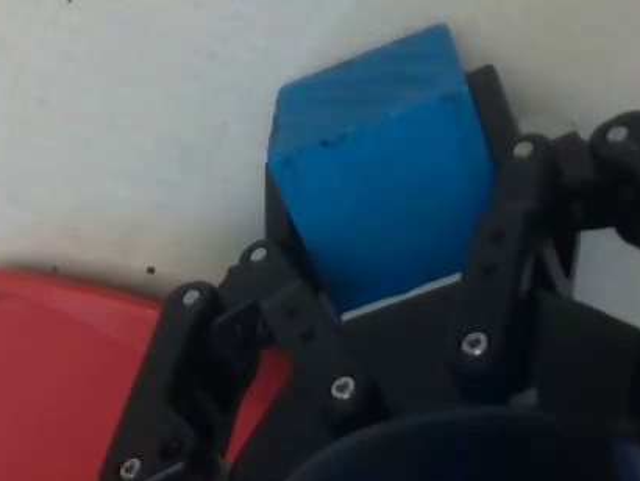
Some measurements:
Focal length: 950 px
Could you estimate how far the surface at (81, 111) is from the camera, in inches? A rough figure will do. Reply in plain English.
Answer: The distance between the lens and the surface at (81, 111) is 11 inches.
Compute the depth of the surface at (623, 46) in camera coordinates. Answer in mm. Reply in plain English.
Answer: The camera is separated from the surface at (623, 46) by 271 millimetres.
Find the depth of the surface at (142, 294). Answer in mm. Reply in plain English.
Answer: The z-distance from the camera to the surface at (142, 294) is 307 millimetres.
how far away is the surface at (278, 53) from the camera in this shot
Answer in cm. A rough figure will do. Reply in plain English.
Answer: The z-distance from the camera to the surface at (278, 53) is 27 centimetres.
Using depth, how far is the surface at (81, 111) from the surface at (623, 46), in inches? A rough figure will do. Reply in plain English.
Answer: The surface at (81, 111) and the surface at (623, 46) are 6 inches apart.
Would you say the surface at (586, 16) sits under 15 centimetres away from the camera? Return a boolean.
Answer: false
